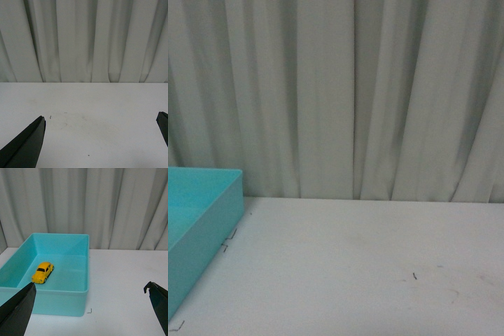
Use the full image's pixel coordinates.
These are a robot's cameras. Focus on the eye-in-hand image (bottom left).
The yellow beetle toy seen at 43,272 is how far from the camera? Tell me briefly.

Estimated at 0.43 m.

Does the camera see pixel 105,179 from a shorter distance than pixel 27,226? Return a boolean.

True

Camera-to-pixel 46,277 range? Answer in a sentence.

Pixel 46,277 sits about 0.45 m away.

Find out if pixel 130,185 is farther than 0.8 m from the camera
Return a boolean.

False

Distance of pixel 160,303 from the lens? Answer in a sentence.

It's roughly 0.09 m from the lens.

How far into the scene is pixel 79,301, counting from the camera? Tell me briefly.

About 0.31 m.

